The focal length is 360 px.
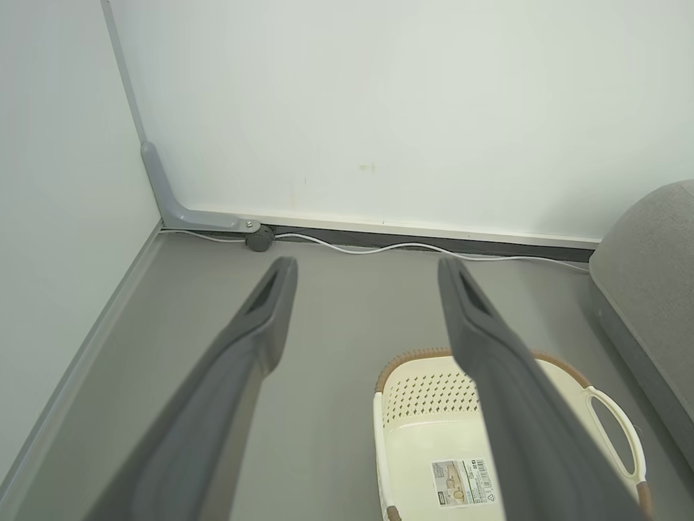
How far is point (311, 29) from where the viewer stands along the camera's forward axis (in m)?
0.482

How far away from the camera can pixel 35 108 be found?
1.160ft

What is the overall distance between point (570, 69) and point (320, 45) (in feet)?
1.258

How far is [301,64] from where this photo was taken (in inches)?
20.21

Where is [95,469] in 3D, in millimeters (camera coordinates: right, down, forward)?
(-297, 248, 416)

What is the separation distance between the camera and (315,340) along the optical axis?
22.46 inches

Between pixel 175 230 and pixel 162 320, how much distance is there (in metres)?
0.212

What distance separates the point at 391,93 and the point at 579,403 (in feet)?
1.630

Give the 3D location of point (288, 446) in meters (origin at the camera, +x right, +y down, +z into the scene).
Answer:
(-0.074, 0.238, 0.457)

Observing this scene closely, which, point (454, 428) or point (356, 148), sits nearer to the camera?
point (454, 428)

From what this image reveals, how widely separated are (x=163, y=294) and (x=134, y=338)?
89 millimetres

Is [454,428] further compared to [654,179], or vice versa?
[654,179]

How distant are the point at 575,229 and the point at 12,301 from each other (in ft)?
3.006

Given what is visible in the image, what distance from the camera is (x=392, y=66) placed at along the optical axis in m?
0.517

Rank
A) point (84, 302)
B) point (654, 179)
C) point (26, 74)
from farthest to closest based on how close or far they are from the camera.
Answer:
point (654, 179) → point (84, 302) → point (26, 74)

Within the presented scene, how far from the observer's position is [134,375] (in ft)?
1.644

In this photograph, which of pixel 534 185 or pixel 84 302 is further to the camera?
pixel 534 185

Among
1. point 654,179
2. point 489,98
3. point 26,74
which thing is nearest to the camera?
point 26,74

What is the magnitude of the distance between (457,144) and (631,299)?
0.365 m

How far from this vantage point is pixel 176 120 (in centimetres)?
56.2

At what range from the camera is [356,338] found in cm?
58.2

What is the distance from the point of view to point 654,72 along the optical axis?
518 mm

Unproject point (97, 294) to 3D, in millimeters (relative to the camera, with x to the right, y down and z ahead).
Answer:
(-339, 46, 482)
